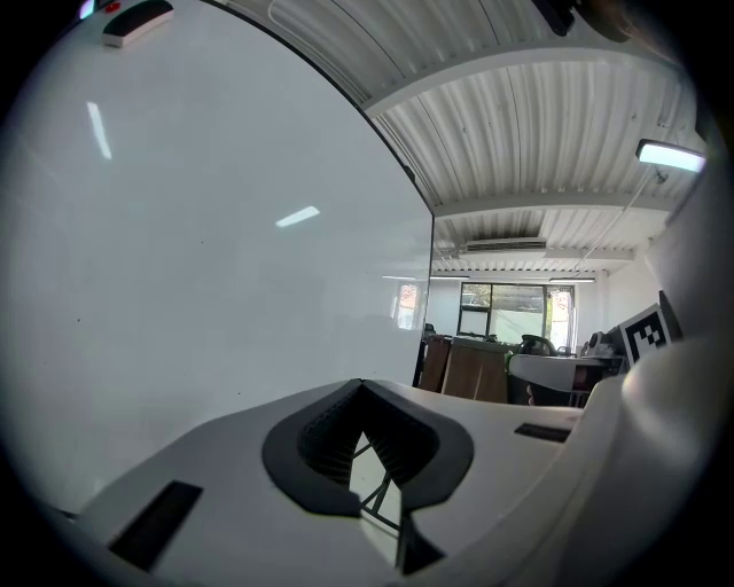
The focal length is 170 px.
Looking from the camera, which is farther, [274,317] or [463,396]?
[463,396]

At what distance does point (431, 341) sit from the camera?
1.991 metres

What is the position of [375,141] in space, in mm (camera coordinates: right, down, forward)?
(27, -404, 385)

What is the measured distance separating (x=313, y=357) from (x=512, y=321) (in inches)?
225.79

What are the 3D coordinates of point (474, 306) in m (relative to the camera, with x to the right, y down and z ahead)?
(3.184, 0.483, 4.598)

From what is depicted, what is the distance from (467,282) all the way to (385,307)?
5.219 m

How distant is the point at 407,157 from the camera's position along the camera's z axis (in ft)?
5.462

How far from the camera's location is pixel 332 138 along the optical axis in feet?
0.900

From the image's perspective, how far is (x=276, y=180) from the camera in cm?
20.7

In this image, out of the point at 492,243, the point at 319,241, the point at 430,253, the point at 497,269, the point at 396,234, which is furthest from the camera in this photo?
the point at 497,269

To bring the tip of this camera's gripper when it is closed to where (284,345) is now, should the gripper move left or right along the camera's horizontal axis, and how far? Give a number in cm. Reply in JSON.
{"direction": "left", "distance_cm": 12.6}

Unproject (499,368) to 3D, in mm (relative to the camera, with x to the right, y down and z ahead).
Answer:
(1377, 809, 1437)

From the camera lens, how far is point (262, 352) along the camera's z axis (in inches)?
8.10

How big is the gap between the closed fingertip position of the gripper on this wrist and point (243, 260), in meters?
0.196

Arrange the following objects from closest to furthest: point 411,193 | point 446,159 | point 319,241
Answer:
point 319,241 → point 411,193 → point 446,159

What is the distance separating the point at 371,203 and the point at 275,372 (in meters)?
0.386

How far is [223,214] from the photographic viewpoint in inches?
6.28

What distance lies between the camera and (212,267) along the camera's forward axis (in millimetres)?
157

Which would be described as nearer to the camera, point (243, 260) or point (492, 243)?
point (243, 260)

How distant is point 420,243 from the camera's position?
62.8cm

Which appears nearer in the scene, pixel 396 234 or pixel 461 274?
pixel 396 234

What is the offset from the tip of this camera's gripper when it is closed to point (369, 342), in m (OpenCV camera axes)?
(0.002, 0.069, 0.288)

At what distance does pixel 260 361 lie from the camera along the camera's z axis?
0.204m

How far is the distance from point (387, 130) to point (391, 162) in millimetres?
1514

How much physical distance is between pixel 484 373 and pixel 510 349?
37.4 centimetres

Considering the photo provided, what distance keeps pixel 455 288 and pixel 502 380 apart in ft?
12.337

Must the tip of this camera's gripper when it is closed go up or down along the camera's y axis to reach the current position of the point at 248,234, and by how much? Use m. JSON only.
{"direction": "up", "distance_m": 0.123}
